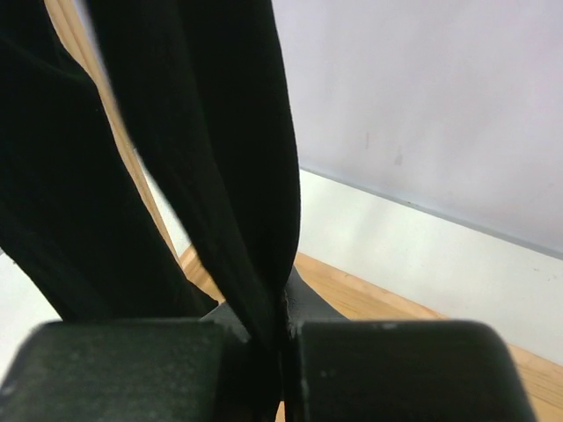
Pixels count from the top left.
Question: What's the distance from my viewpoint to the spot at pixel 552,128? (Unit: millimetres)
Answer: I'd estimate 375 mm.

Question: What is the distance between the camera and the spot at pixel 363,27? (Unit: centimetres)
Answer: The depth is 39.7 cm.

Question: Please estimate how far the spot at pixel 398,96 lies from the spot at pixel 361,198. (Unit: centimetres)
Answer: Estimated: 15.8 cm.

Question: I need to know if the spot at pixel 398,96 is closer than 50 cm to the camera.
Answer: yes

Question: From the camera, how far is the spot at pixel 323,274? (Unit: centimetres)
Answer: Depth: 38.1 cm.

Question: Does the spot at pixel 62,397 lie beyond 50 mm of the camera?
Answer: no

